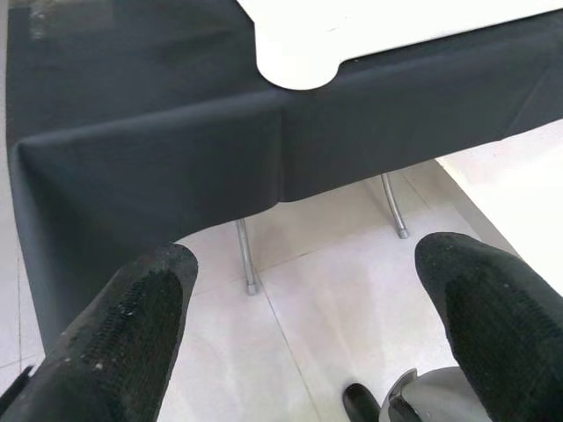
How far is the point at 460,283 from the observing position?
7.9 centimetres

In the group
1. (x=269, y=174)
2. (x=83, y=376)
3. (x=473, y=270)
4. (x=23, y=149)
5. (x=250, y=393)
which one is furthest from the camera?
(x=250, y=393)

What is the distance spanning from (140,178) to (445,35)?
248 millimetres

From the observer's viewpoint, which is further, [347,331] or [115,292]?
[347,331]

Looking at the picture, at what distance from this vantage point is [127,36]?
271 millimetres

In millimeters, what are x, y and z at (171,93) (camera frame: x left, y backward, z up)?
(73, -232, 78)

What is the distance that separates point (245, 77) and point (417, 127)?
0.505 feet

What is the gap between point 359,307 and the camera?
900 millimetres

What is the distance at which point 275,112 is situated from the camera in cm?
24.3

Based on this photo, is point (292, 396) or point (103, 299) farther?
point (292, 396)

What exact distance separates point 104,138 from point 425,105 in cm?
23.9

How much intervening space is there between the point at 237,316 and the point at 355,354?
0.971 feet

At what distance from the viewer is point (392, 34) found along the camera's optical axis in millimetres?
251

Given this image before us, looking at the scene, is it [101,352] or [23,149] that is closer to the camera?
[101,352]

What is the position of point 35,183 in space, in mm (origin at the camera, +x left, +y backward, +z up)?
(159, -227, 19)

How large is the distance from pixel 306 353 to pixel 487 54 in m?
0.728

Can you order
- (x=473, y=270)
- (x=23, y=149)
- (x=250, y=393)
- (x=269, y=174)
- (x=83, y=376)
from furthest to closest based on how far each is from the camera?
(x=250, y=393) > (x=269, y=174) > (x=23, y=149) > (x=473, y=270) > (x=83, y=376)

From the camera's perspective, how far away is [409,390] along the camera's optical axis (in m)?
0.422

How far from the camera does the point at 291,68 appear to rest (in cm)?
23.4

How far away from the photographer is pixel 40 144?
0.700ft

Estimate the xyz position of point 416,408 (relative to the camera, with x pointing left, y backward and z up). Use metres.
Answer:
(-0.155, -0.411, -0.228)

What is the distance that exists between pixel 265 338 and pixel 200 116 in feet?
2.366

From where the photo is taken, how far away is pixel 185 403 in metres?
0.765
